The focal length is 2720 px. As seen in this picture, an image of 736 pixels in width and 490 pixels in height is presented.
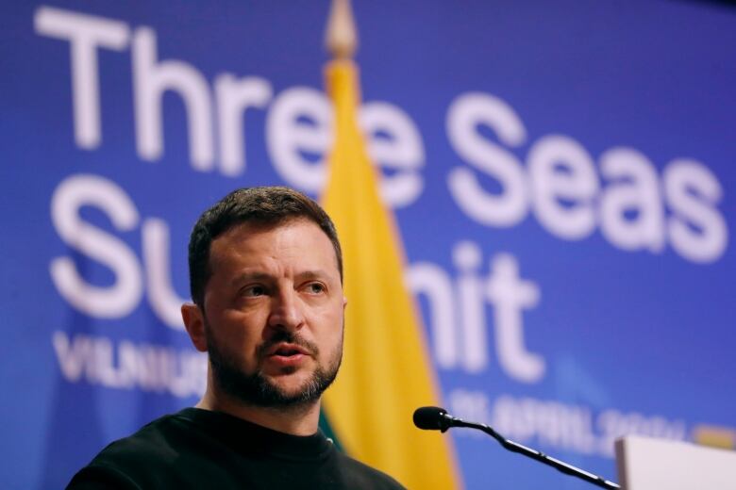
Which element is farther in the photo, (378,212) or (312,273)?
(378,212)

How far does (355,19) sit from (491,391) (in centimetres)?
146

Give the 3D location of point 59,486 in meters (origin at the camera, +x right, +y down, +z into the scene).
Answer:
(-0.87, 0.69, 7.73)

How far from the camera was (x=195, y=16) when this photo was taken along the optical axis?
9.00 meters

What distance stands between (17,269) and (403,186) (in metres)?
1.99

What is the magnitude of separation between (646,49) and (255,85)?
2416 millimetres

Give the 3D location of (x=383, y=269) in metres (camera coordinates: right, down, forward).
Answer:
(0.05, 0.08, 9.40)

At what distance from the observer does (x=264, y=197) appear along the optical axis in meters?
5.83

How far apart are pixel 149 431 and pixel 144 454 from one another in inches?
9.2

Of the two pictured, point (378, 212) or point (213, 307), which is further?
point (378, 212)

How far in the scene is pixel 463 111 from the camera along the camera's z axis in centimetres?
989

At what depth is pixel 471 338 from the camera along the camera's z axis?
932 cm

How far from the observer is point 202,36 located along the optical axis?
898cm

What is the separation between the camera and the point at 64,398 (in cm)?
779

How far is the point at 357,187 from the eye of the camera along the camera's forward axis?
9398mm

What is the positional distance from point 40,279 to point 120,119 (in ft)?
2.41

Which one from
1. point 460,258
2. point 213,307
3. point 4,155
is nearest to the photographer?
point 213,307

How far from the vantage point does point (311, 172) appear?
9125 mm

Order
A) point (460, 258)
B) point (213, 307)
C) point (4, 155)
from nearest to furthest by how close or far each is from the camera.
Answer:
point (213, 307) → point (4, 155) → point (460, 258)

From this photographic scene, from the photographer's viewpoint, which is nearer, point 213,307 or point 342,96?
point 213,307

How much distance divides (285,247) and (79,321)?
2.33 m

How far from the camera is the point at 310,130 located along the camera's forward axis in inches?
362

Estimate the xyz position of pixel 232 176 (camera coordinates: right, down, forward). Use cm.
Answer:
(-44, -22, 881)
